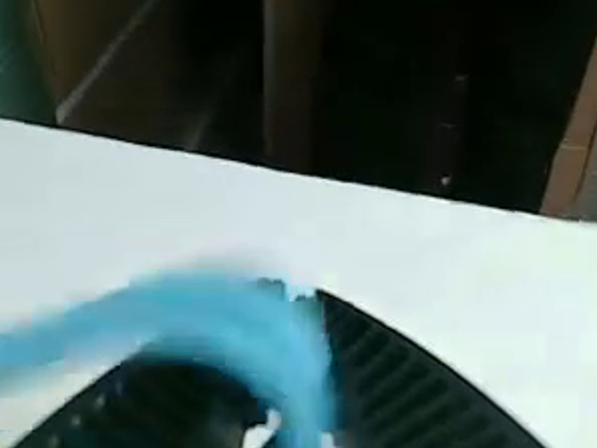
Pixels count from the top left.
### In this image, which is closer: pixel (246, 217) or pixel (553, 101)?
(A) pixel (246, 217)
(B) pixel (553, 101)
(A) pixel (246, 217)

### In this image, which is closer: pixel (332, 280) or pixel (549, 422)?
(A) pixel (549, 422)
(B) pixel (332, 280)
(A) pixel (549, 422)

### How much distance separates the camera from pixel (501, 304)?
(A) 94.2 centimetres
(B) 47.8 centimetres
(B) 47.8 centimetres

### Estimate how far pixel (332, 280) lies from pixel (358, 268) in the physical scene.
1.7 centimetres

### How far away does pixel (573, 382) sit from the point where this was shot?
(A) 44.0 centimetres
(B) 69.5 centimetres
(A) 44.0 centimetres

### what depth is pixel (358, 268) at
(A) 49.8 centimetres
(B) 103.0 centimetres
(A) 49.8 centimetres

